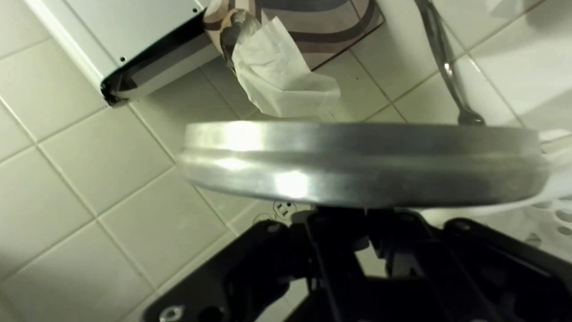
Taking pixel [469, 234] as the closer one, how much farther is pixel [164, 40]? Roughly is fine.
24cm, approximately.
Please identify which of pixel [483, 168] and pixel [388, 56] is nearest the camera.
pixel [483, 168]
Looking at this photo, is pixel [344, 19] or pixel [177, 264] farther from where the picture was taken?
Pixel [177, 264], I'd say.
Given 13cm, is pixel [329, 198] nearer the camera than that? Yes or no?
yes
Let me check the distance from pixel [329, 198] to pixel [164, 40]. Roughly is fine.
It comes to 32cm.
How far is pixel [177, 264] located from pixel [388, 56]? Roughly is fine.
Around 35cm.
